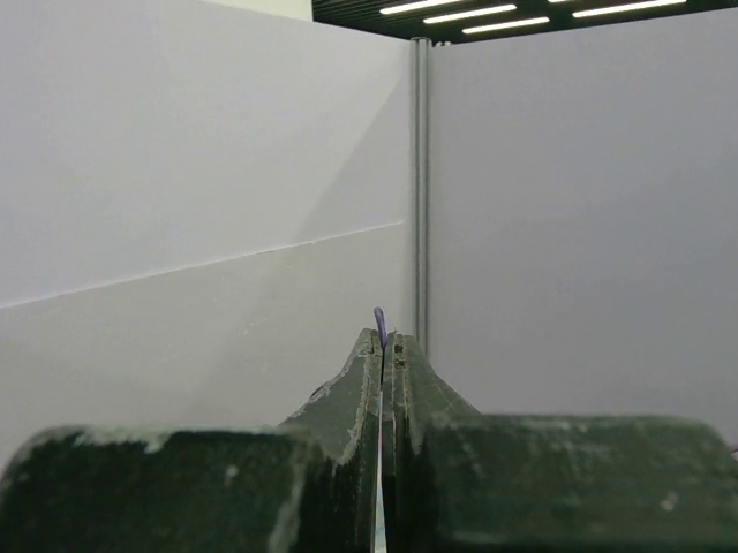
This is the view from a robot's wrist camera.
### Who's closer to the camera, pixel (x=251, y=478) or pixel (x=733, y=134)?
pixel (x=251, y=478)

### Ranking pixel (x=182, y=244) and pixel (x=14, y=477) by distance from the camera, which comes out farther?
pixel (x=182, y=244)

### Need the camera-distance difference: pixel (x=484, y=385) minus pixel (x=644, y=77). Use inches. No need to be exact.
13 inches

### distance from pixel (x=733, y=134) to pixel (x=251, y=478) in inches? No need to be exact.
36 inches

